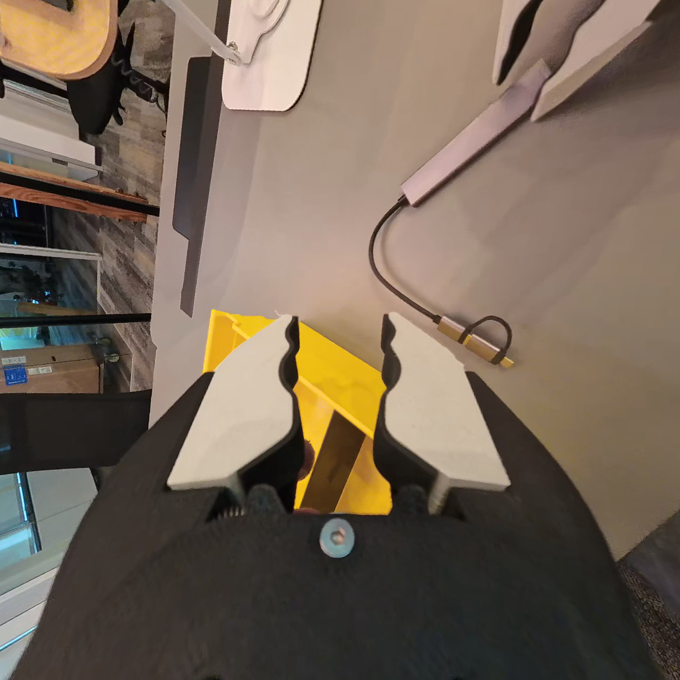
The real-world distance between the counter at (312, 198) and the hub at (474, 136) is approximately 165 mm.
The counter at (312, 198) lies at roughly 308 mm from the camera.
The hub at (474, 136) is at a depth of 199 mm.
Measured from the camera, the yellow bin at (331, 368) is 232 mm away.
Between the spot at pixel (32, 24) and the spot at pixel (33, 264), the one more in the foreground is the spot at pixel (32, 24).
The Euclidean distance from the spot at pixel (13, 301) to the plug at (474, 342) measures 6185 mm.
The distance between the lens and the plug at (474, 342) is 208 mm.
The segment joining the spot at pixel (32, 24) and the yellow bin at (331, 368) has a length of 331 mm.
